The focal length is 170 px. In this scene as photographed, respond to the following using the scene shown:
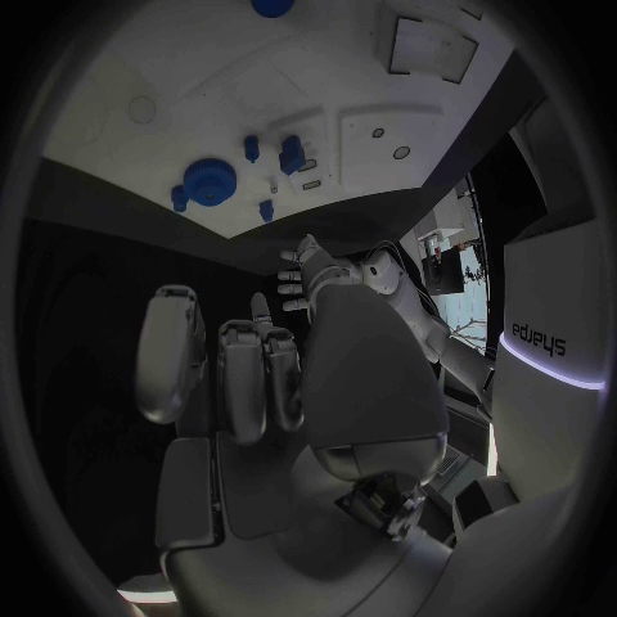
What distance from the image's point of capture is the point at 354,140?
0.147 meters

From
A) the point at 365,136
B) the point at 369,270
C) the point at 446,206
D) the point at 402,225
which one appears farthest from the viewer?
the point at 446,206

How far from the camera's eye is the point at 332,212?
12.81 inches

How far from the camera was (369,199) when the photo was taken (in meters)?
0.290

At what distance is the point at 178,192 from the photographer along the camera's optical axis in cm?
14.7

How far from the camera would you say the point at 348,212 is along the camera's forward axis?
0.333 metres

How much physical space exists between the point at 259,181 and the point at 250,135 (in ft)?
0.221

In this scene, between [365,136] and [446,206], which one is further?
[446,206]

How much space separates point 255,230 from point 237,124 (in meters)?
0.219

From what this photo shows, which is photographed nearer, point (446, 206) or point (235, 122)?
point (235, 122)

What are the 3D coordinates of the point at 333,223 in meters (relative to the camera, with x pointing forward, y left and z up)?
(0.372, -0.065, 0.155)

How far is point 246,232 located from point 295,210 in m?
0.105

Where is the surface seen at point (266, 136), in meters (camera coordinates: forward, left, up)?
(0.133, 0.037, 0.132)

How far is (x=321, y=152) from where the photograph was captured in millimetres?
159

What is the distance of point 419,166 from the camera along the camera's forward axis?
187 millimetres

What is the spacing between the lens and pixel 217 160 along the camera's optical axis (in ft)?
0.456

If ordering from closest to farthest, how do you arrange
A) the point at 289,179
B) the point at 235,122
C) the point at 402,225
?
1. the point at 235,122
2. the point at 289,179
3. the point at 402,225

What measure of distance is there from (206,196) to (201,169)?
3.0 cm

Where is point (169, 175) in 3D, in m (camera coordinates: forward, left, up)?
(0.127, 0.144, 0.112)

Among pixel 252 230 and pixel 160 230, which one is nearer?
pixel 160 230

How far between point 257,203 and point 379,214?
10.84 inches

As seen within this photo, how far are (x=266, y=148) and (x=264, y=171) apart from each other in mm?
33

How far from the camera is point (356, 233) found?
45.9cm
